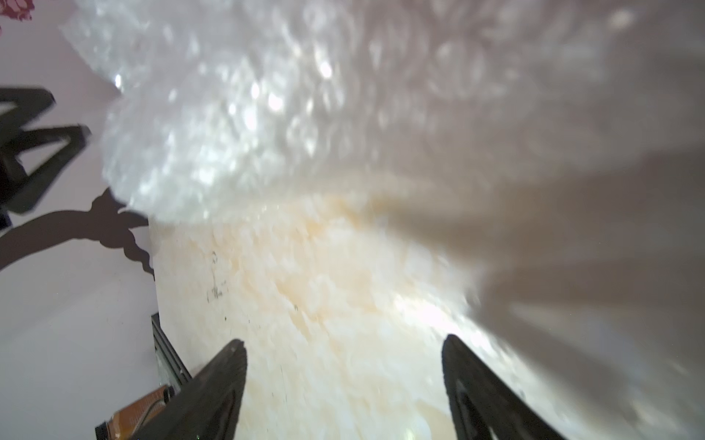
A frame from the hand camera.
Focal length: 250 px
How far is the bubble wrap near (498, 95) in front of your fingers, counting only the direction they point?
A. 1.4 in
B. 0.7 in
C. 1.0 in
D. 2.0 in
A. 1.4 in
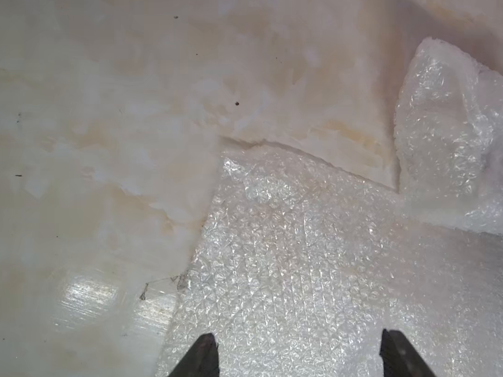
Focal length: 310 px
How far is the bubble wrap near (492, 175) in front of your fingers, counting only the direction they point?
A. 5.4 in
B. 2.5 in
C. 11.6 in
A. 5.4 in
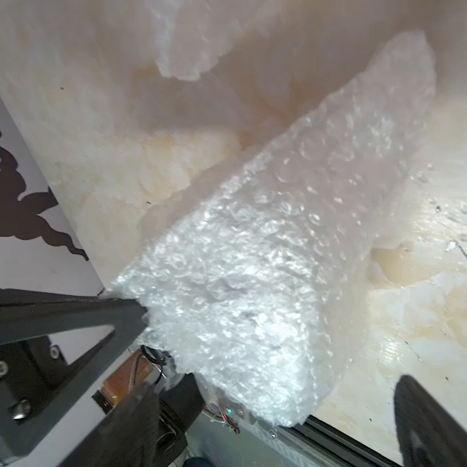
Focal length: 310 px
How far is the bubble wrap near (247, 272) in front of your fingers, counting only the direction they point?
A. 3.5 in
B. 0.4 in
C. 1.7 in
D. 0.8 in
C. 1.7 in
